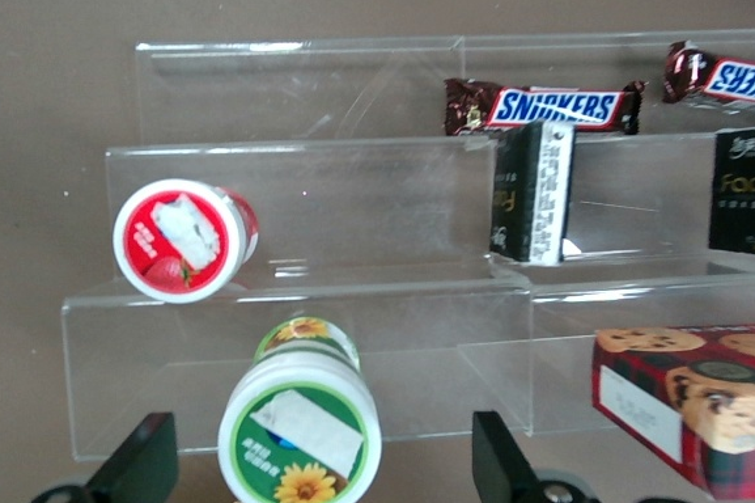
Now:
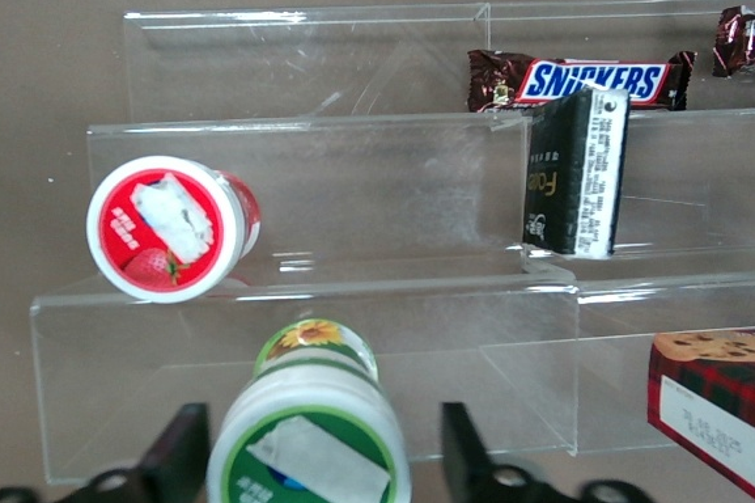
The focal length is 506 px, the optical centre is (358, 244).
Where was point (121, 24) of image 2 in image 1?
[132, 53]
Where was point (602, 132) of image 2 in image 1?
[552, 158]
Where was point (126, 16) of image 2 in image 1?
[137, 47]
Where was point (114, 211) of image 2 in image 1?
[136, 225]
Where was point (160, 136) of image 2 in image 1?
[170, 158]
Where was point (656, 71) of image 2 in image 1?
[611, 98]
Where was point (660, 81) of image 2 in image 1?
[614, 107]
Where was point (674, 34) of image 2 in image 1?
[630, 63]
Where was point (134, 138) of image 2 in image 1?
[147, 159]
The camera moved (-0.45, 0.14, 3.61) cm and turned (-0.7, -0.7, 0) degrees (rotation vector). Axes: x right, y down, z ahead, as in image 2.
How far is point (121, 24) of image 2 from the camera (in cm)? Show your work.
In image 1: (132, 53)
Lens distortion: small
Corrected for the turn = (132, 53) rotated by (0.7, 0.7, 0) degrees = (138, 47)
Parallax in y = 47 - 24 = 23 px
Pixels from centre = 47 - 244 = -197 px
Depth = (focal length * move down - pixels from centre * move ahead) / parallax = (506 * 0.14 - (-197) * 3.61) / 23 = (70.84 - (-711.17)) / 23 = 782.01 / 23 = 34.0 cm
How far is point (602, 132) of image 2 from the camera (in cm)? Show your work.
In image 1: (552, 158)
Lens distortion: small
Corrected for the turn = (552, 158) rotated by (0.7, 0.7, 0) degrees = (560, 151)
Parallax in x = 560 - 602 = -42 px
Pixels from centre = 560 - 358 = 202 px
Depth = (focal length * move right - pixels from centre * move ahead) / parallax = (506 * (-0.45) - 202 * 3.61) / (-42) = (-227.7 - 729.22) / (-42) = -956.92 / (-42) = 22.8 cm
